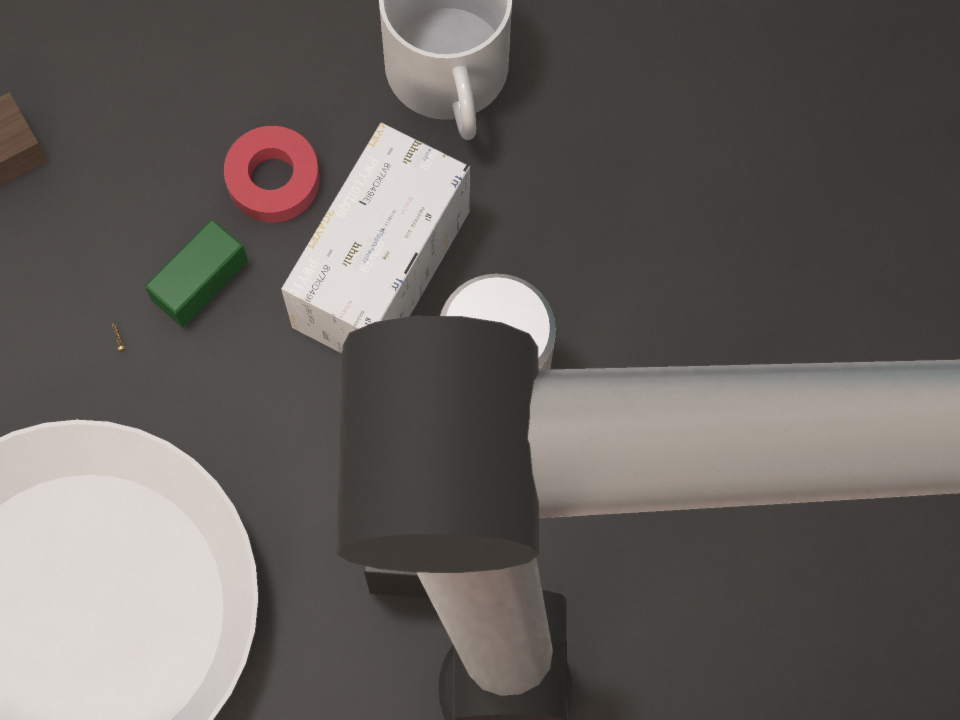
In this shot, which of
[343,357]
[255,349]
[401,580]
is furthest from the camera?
[255,349]

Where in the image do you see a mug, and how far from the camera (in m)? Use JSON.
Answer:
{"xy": [446, 74], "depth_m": 1.265}

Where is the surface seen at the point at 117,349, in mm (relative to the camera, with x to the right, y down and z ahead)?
(-248, -7, 1277)

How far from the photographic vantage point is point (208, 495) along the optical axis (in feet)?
3.991

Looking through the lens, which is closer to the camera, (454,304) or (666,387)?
(666,387)

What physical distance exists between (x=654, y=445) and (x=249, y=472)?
2.228 ft

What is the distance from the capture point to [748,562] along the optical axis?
1.241 meters

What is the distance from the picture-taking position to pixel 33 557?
1234 millimetres

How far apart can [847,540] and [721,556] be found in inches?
3.36

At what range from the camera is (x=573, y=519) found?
1.249 metres

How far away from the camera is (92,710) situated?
1205 mm

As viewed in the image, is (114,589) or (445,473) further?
(114,589)

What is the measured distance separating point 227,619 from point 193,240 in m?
0.258

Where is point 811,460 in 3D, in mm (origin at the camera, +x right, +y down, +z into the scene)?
(113, 34, 639)

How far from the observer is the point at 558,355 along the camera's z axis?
4.209 feet

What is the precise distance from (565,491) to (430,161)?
0.656 metres

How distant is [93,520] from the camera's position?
48.89 inches

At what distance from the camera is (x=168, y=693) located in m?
1.209
